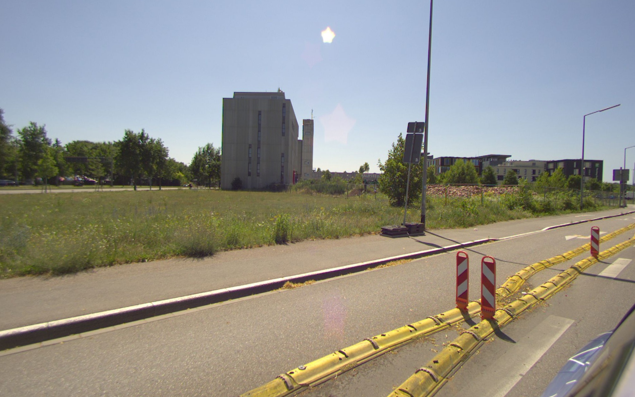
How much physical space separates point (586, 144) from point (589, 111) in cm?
272

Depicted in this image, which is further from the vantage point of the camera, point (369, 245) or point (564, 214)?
point (564, 214)

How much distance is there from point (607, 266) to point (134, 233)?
1024cm

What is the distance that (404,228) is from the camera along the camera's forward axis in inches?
414

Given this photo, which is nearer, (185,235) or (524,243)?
(185,235)

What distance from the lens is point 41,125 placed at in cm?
6813

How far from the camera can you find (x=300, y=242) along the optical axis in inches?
329

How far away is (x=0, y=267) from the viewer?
4933 millimetres

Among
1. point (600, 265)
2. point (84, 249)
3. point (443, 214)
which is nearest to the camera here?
point (84, 249)

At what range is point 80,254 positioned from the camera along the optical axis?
209 inches

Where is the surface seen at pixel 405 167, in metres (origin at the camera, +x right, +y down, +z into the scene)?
(5.98, -1.99, 23.01)

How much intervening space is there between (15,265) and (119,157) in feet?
201

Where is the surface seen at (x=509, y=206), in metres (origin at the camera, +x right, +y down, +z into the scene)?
(13.06, 0.54, 23.21)

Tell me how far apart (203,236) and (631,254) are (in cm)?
1042

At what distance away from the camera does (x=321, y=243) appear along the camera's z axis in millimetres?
8363

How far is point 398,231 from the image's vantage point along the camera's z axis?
1030cm

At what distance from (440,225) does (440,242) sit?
4131 millimetres

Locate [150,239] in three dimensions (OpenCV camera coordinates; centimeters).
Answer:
(-340, 81, 681)

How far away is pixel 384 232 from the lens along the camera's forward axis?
10384 millimetres

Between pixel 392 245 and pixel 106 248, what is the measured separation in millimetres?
6273

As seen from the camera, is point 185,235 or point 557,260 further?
point 557,260

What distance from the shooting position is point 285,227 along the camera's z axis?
8.52 meters

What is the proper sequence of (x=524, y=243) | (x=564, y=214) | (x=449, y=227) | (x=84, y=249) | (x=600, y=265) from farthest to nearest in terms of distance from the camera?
(x=564, y=214) > (x=449, y=227) > (x=524, y=243) > (x=600, y=265) > (x=84, y=249)
